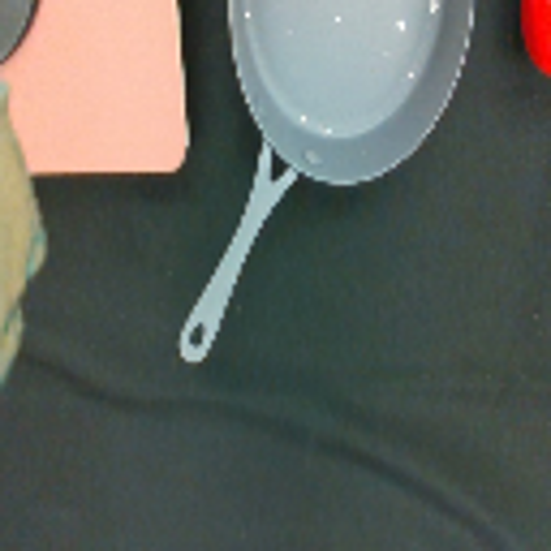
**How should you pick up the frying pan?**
Grip it firmly by its long handle and keep it level as you lift.

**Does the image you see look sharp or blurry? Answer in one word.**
Blurry

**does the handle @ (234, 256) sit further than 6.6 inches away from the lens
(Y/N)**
Y

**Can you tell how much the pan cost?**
No, I can't tell its price.

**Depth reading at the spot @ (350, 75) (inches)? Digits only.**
11.8

